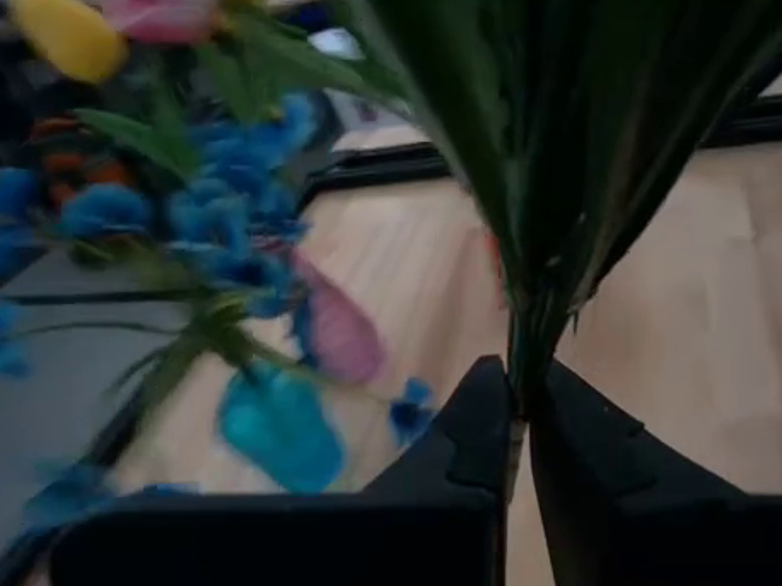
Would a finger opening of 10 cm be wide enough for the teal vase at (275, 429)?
Yes
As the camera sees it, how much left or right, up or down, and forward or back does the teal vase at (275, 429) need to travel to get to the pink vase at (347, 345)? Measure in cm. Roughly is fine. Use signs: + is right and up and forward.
[3, 5, 10]
